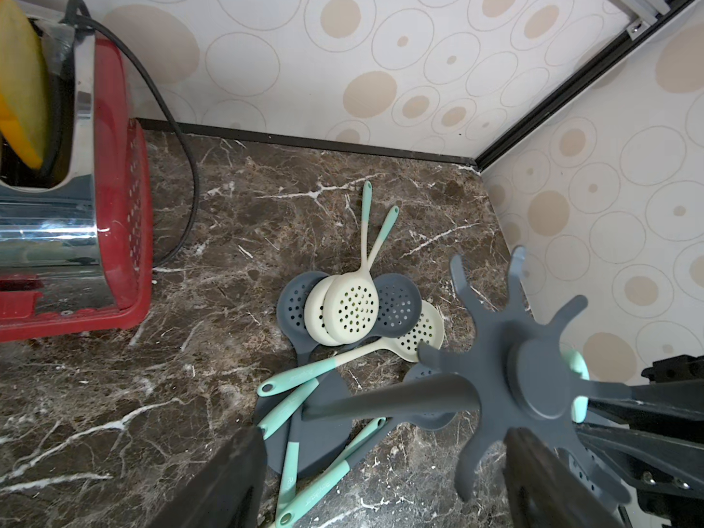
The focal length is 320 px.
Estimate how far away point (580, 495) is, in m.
0.067
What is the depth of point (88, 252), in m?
0.258
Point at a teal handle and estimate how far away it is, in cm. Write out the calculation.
Position in the image: (295, 377)
Edges: (258, 391), (336, 361)
Size in pixels = sqrt((336 - 258)**2 + (391 - 361)**2) = 84 px
True size ~ 10.8 cm
Distance = focal length * true size / size in pixels = 320 * 10.8 / 84 = 41.1 cm
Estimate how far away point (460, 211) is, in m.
0.777
